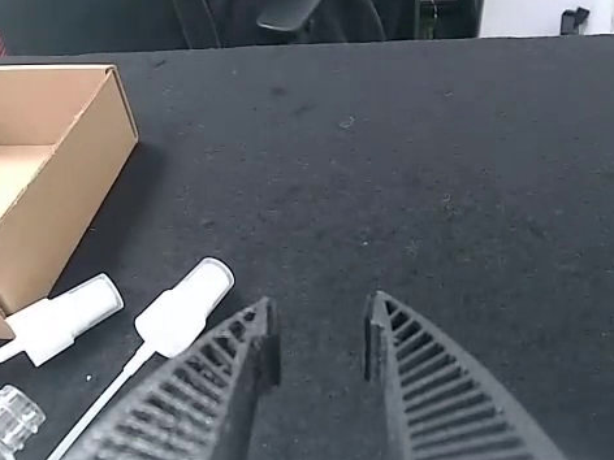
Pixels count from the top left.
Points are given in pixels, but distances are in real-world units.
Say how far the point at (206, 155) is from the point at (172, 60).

0.114 meters.

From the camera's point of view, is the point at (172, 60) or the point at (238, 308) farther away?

The point at (172, 60).

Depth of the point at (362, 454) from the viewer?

0.205 meters.

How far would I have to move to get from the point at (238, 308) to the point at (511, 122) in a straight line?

0.184 meters.

